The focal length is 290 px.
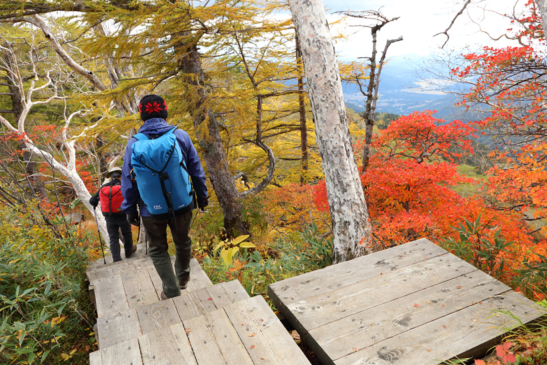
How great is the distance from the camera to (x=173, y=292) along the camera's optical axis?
9.52 feet

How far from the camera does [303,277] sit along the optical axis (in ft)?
8.50

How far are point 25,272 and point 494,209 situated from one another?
5829 millimetres

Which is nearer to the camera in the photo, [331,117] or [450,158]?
[331,117]

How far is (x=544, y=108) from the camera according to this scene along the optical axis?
24.4 feet

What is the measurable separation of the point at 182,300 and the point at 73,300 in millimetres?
997

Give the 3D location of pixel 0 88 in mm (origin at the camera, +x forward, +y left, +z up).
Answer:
(15259, 13928, 4802)

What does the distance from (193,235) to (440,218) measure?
21.5 ft

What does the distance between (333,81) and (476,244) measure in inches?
100

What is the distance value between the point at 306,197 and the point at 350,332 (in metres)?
6.27

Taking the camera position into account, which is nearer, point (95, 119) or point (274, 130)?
point (274, 130)

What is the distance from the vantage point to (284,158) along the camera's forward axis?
11338 millimetres

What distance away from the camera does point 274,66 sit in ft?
26.3

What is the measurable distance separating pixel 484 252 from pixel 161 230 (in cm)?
317

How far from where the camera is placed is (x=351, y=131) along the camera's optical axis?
31.5ft

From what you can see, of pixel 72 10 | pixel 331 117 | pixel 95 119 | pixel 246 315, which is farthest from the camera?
pixel 95 119

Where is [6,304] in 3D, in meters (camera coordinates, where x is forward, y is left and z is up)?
(2.63, 2.35, -1.08)

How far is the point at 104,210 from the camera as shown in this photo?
4.36 meters

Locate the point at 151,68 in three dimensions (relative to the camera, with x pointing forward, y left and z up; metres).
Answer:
(6.93, 2.87, 2.67)

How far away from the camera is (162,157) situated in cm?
255

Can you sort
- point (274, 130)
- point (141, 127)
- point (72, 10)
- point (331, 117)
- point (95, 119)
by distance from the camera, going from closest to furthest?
1. point (141, 127)
2. point (331, 117)
3. point (72, 10)
4. point (274, 130)
5. point (95, 119)

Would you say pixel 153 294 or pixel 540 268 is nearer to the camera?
pixel 540 268

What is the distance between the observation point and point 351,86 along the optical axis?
7.45m
